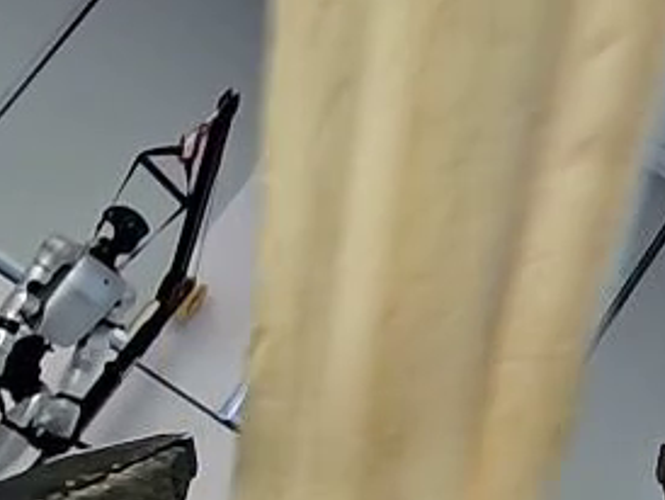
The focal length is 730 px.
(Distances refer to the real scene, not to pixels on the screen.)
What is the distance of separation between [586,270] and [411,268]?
2.0 cm

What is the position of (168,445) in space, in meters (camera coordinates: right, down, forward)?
(-0.021, 0.025, 0.095)

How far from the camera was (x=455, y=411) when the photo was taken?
3.36 inches

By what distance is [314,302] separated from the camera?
0.087 metres

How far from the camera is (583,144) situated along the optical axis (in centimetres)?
8.1

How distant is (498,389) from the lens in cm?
8.5

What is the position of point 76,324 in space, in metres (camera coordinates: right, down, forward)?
(-0.670, 0.208, 2.080)

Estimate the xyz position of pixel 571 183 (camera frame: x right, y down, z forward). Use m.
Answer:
(0.026, -0.007, 0.082)

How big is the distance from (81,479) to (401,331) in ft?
0.121

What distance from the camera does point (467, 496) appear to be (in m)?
0.087

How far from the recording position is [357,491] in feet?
0.288

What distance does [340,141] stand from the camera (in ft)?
0.277

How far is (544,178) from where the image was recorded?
8.2cm

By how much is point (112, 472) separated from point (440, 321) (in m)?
0.039

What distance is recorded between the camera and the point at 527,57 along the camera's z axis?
0.080m
